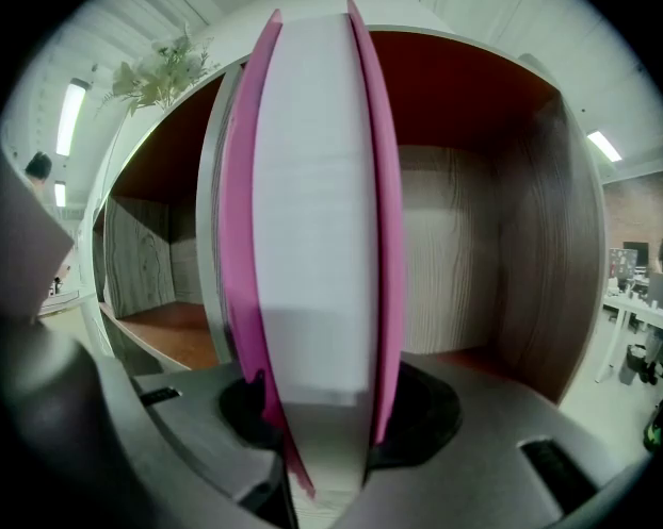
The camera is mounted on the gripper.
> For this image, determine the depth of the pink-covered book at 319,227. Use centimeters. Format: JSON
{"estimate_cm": 5.0}
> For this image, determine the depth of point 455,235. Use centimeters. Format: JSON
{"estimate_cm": 15.5}
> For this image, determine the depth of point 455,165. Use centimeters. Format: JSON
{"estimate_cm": 14.5}
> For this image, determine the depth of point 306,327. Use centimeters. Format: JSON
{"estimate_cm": 5.5}
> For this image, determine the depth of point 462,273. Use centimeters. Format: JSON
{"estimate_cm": 15.7}
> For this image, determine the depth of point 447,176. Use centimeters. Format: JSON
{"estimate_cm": 14.9}
